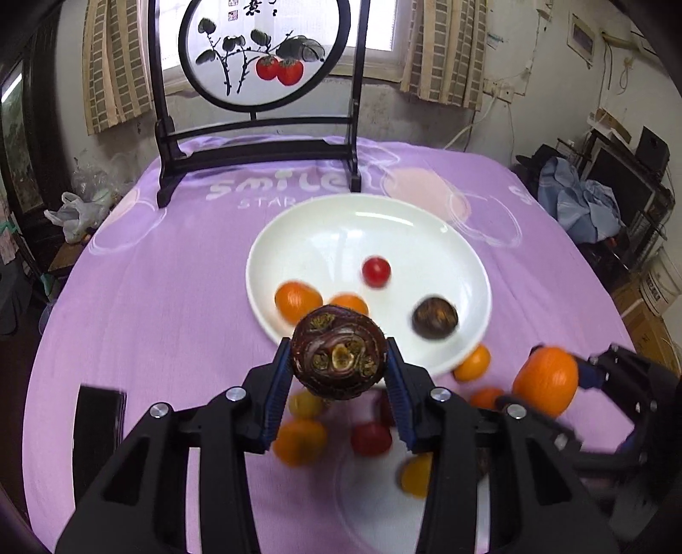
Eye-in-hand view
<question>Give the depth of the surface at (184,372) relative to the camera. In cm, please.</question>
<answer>20.0cm.</answer>
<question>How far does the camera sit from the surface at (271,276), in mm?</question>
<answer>266mm.</answer>
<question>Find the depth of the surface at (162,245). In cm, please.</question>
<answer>30.0cm.</answer>
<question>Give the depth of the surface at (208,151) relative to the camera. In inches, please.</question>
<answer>15.5in.</answer>
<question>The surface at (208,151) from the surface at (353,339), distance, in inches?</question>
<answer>17.9in.</answer>
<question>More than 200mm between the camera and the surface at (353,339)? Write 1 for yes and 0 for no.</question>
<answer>0</answer>
